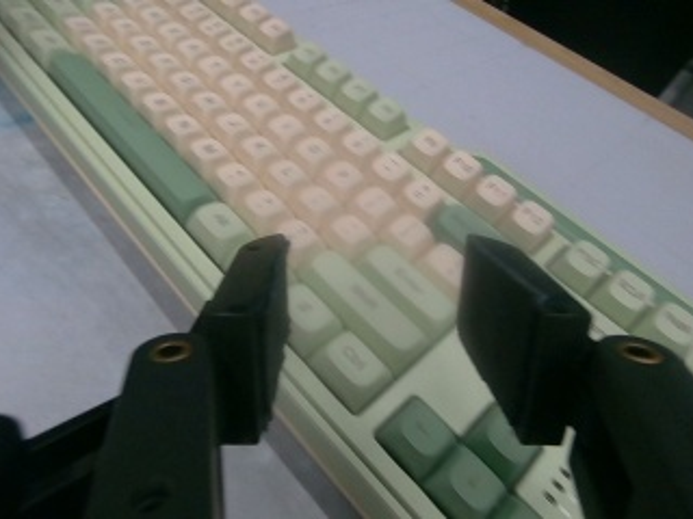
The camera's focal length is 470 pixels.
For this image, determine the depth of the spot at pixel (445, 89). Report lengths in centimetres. 33.3 cm
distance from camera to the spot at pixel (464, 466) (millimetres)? 133 mm
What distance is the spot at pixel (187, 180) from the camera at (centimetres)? 18.2 cm
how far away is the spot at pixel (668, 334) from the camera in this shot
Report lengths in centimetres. 17.2 cm
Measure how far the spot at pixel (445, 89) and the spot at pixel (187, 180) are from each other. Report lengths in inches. 8.6 in
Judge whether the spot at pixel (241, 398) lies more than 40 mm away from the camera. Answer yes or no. Yes
